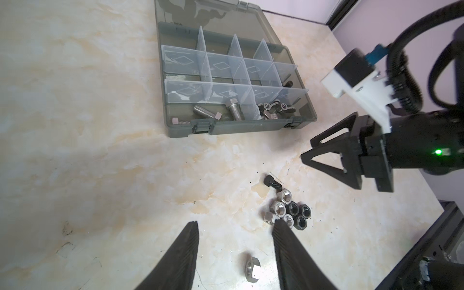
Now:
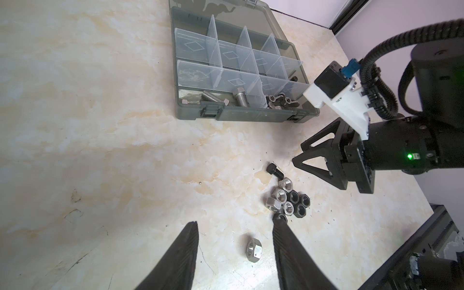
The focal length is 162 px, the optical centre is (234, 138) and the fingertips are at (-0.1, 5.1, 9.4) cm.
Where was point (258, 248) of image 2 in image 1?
[256, 268]
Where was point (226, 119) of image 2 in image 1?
[220, 133]
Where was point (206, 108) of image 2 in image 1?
[197, 126]
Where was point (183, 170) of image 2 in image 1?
[177, 191]
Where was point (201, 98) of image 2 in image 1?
[193, 113]
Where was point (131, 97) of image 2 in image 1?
[121, 119]
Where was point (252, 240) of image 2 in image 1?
[250, 259]
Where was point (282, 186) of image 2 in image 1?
[280, 198]
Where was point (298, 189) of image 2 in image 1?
[298, 199]
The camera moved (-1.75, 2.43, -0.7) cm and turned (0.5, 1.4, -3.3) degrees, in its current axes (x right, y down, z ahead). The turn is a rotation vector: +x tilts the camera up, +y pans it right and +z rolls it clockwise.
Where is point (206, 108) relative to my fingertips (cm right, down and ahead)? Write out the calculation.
In image 1: (197, 126)
Lens distortion: small, but non-square pixels can throw off triangulation
Estimated depth: about 24.6 cm
Right of the camera: about -4.1 cm
Down from the camera: about -4.2 cm
From the fingertips = (right, down, depth) - fingertips = (-4.1, -4.2, 24.6) - (-0.1, 5.1, 9.4) = (-4.0, -9.3, 15.2) cm
Would closing now pinch that exact spot? no
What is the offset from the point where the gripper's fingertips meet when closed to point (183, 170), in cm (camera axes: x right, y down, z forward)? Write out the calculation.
In image 1: (177, 191)
Lens distortion: small, but non-square pixels can throw off triangulation
Estimated depth: about 24.3 cm
Right of the camera: about -7.6 cm
Down from the camera: about 4.5 cm
From the fingertips = (right, down, depth) - fingertips = (-7.6, 4.5, 24.3) - (-0.1, 5.1, 9.4) = (-7.5, -0.6, 14.9) cm
Would closing now pinch that exact spot? no
